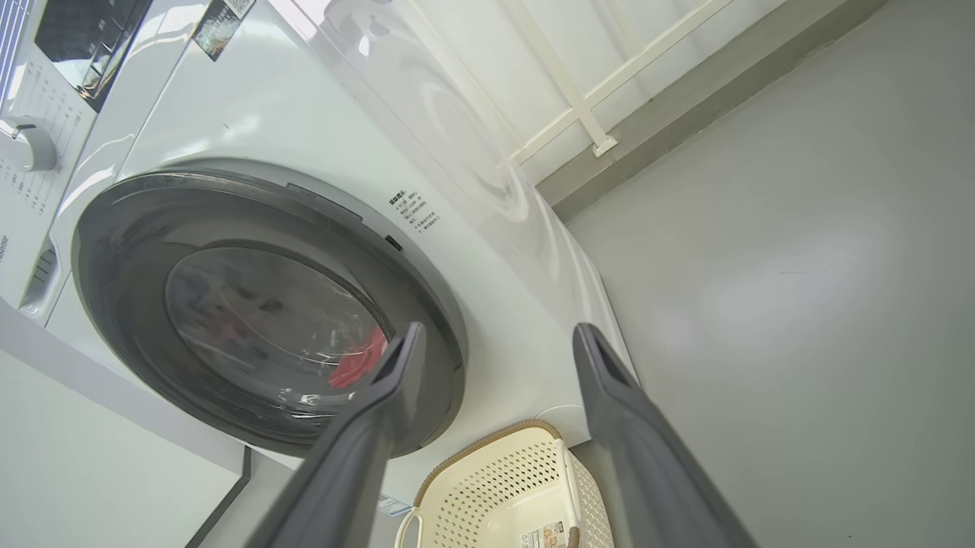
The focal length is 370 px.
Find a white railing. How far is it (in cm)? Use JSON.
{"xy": [583, 101], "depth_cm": 118.7}
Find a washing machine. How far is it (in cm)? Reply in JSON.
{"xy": [269, 202], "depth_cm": 33.9}
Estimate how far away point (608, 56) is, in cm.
115.6
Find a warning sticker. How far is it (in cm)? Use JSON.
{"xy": [414, 210], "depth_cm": 38.5}
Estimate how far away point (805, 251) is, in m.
0.60
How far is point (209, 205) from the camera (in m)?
0.35
